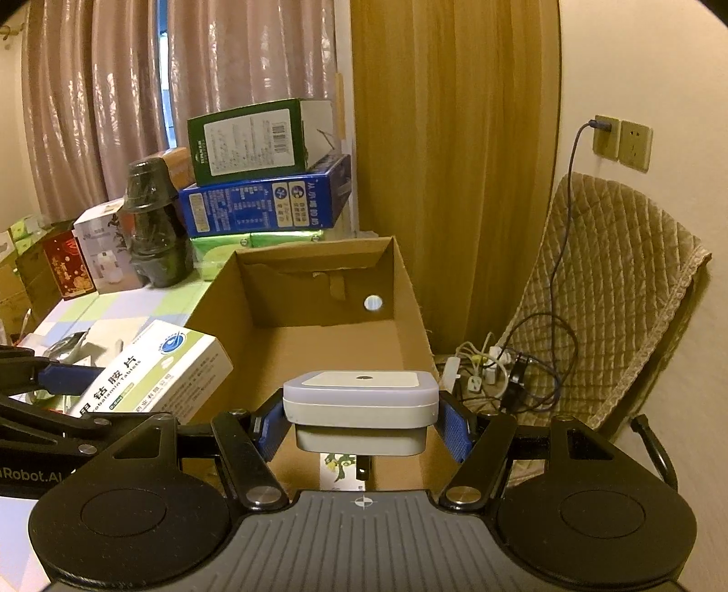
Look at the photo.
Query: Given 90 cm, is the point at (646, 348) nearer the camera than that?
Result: yes
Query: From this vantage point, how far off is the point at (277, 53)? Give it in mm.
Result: ~1057 mm
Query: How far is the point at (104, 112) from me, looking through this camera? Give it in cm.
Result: ~102.4 cm
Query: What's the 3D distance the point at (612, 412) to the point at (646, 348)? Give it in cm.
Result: ~14.1 cm
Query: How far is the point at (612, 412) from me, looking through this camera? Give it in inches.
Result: ~18.5 in
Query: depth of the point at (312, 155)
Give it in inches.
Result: ~20.0 in
